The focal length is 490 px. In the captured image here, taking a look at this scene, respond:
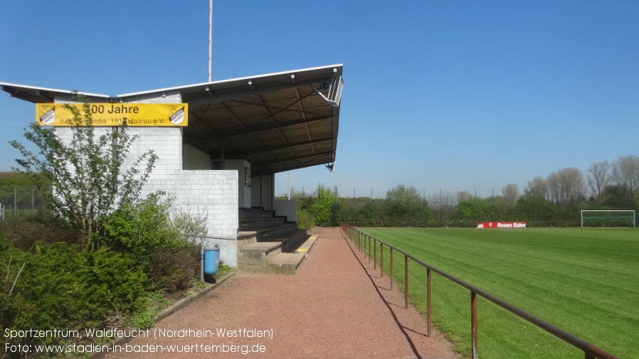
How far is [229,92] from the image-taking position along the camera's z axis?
12031 millimetres

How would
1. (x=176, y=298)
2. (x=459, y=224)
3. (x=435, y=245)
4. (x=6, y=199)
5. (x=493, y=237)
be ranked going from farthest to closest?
(x=459, y=224) → (x=493, y=237) → (x=435, y=245) → (x=6, y=199) → (x=176, y=298)

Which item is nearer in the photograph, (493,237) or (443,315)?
(443,315)

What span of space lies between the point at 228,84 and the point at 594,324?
8783 millimetres

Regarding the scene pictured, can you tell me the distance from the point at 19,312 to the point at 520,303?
24.7ft

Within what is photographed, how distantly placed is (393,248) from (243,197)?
34.5 ft

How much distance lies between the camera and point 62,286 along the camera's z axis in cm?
520

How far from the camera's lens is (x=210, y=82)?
11.4m

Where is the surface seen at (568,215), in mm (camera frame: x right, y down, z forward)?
(28464, 4154, 56094)

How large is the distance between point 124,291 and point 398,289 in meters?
5.59

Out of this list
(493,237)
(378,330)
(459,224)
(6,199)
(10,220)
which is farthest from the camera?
(459,224)

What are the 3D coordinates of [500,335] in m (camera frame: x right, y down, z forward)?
(2.34, 2.02, 6.34)

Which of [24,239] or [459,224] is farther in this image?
[459,224]

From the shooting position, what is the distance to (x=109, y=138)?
9.23 metres

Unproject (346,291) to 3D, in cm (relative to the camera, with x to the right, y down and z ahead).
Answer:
(56, 228, 994)

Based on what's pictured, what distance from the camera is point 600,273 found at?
12.7 metres

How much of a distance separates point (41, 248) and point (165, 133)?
5.10 metres

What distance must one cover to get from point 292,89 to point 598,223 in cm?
5252

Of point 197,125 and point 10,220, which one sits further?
point 197,125

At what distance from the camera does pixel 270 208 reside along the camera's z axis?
29.1 metres

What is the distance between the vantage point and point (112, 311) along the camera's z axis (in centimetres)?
628

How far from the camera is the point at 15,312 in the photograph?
4500mm

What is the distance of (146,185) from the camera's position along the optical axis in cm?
1144
